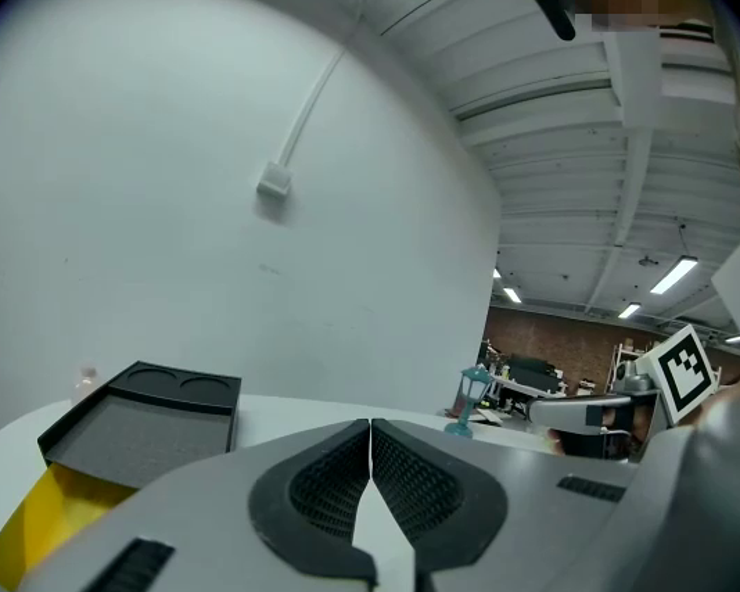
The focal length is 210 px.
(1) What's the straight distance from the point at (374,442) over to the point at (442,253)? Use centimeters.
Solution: around 124.7 cm
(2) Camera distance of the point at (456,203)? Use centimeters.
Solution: around 129.4 cm
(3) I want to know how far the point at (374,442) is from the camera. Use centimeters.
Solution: around 9.3 cm
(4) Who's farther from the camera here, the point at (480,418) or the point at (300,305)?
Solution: the point at (480,418)
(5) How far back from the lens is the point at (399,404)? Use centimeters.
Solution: around 107.2 cm
